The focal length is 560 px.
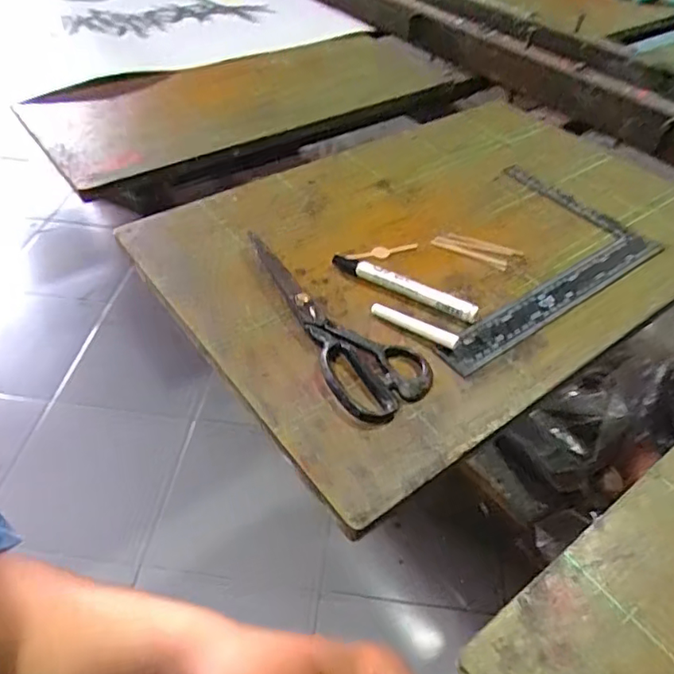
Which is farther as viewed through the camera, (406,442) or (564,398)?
(564,398)

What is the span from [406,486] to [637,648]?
0.16 m

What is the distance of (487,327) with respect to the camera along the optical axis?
508 millimetres

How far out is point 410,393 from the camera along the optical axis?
447 mm

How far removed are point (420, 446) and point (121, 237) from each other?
382mm

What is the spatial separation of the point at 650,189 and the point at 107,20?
3.450 ft

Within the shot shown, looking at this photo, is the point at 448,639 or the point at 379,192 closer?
the point at 379,192

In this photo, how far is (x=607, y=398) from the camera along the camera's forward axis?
46.04 inches

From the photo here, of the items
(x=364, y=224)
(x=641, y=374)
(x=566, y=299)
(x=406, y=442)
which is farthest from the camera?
(x=641, y=374)

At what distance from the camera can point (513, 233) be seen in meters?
0.64

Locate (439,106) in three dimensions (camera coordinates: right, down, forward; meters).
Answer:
(0.187, -0.420, 1.026)

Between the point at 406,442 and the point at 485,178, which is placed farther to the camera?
the point at 485,178

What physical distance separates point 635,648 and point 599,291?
337 millimetres

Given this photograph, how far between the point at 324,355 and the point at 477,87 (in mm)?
814

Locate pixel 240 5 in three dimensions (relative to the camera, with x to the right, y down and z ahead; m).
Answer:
(-0.200, -0.688, 1.169)

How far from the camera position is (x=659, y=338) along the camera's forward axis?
4.092 ft

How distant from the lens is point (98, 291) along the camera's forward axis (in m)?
2.06

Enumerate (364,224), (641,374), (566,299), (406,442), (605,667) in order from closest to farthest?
(605,667) → (406,442) → (566,299) → (364,224) → (641,374)

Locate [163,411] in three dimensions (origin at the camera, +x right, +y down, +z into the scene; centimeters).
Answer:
(-54.3, 23.3, 176.4)

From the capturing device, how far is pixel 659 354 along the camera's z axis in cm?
124.2

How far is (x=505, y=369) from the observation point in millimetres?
479

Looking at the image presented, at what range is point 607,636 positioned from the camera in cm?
33.2

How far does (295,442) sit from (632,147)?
737 millimetres
